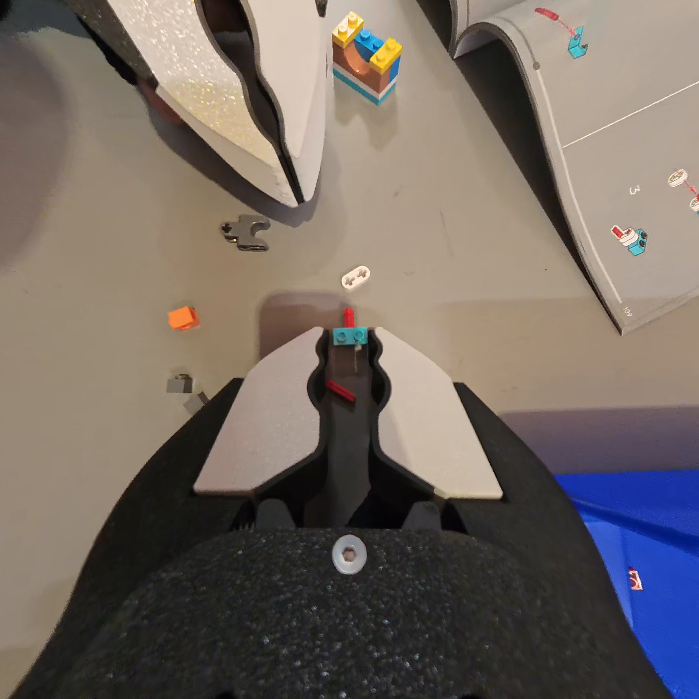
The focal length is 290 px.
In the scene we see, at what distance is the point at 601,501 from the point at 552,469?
4.5cm

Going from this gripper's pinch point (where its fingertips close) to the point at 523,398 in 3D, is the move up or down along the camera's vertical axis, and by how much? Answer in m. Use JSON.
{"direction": "down", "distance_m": 0.032}

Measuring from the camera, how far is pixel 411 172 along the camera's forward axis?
0.522ft

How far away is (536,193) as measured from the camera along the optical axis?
158 millimetres

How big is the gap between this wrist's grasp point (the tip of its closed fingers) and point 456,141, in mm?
123

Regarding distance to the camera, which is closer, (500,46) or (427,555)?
(427,555)

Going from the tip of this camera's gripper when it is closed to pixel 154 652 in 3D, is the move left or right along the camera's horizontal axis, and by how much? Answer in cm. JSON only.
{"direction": "left", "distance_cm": 2.6}

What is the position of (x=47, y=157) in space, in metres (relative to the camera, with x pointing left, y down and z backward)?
(0.162, -0.103, -0.157)

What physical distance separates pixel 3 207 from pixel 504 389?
0.28m

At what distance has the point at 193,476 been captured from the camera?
6.6cm

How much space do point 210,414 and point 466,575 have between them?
0.07 m

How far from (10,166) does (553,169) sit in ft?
0.92

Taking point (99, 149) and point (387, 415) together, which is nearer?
point (387, 415)

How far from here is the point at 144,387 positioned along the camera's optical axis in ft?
0.47

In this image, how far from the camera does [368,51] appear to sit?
0.15 metres

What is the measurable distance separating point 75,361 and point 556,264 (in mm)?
250

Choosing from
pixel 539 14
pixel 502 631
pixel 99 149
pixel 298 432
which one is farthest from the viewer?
pixel 99 149

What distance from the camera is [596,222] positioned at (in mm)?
148

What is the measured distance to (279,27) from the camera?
95 millimetres

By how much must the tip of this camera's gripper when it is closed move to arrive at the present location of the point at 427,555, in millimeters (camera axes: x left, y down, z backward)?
(-14, 43, 94)

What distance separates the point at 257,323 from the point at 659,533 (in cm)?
15.5

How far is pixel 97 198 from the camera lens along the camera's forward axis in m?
0.15

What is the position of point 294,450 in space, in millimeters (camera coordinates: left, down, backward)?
(13, 25, -72)

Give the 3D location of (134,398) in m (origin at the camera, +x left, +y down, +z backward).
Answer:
(0.105, 0.024, -0.144)

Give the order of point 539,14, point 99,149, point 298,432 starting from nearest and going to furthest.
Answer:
1. point 298,432
2. point 539,14
3. point 99,149

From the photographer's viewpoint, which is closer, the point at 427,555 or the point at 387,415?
the point at 427,555

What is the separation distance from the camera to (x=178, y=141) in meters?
0.16
